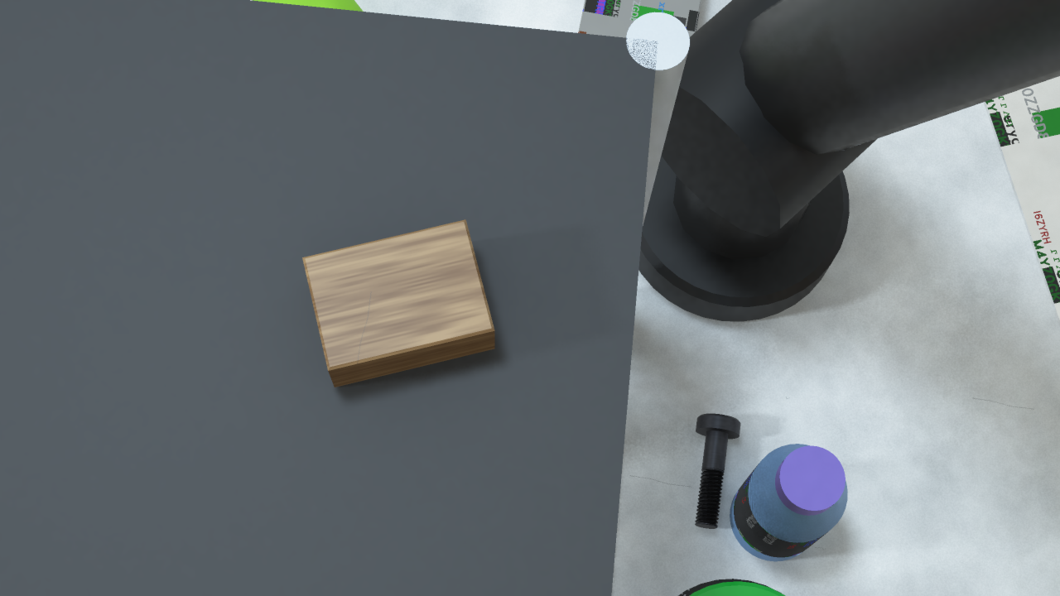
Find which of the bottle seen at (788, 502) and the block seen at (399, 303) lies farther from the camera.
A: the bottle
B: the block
A
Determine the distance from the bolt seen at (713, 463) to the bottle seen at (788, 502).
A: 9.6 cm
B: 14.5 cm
A
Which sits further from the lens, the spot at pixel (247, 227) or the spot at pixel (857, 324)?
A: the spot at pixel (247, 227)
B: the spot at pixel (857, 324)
B
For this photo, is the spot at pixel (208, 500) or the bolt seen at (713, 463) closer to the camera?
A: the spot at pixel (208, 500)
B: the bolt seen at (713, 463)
A
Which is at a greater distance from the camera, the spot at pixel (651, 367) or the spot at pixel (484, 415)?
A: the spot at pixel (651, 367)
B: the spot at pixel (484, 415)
A
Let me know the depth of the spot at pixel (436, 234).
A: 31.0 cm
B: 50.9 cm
B
